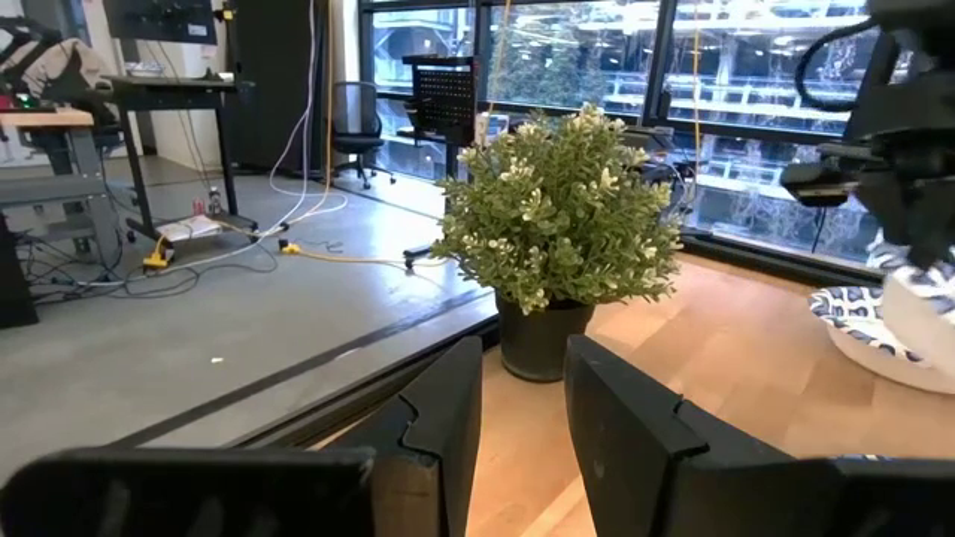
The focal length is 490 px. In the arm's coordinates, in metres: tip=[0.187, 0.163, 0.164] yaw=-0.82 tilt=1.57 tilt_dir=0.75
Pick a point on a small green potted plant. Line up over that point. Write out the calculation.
Small green potted plant: pixel (561, 236)
Going straight down, the gripper lands: below the picture
Error right in the picture: about 0.045 m
Error up in the picture: about 0.215 m
Picture right, in the arm's axes = (cos(yaw), sin(yaw)) = (cos(-0.82), sin(-0.82)) = (0.682, -0.731)
Picture up, in the arm's axes = (-sin(yaw), cos(yaw)) = (0.731, 0.682)
Move = error right * picture right + error up * picture up = 0.045 * (0.682, -0.731) + 0.215 * (0.731, 0.682) = (0.188, 0.114) m
Target = tip + move = (0.187, 0.163) + (0.188, 0.114) = (0.375, 0.277) m
Length of the move = sqrt(0.188^2 + 0.114^2) = 0.220 m
Lined up before the move (within 0.02 m)? 0.220 >= 0.02, so no
